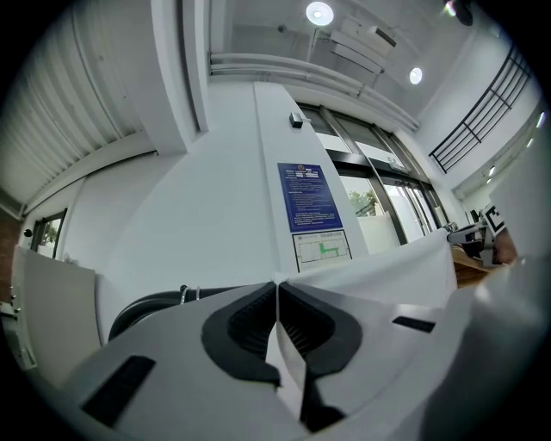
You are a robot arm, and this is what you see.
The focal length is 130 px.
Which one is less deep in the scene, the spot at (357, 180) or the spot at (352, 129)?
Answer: spot at (357, 180)
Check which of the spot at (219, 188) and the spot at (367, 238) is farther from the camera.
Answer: spot at (367, 238)
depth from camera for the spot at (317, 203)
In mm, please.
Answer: 686
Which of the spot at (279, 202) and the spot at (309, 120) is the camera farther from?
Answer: spot at (309, 120)
